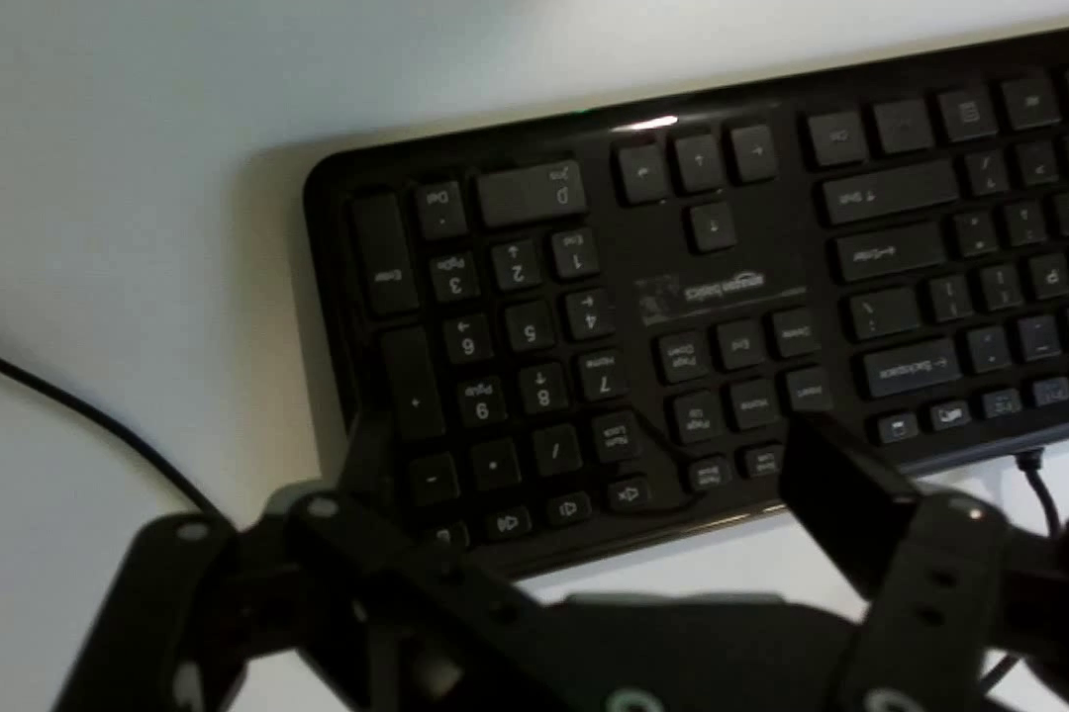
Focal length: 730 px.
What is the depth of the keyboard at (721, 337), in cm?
23.3
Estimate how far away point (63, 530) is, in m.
0.222
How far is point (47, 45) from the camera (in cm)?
21.7
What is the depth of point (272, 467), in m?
0.229
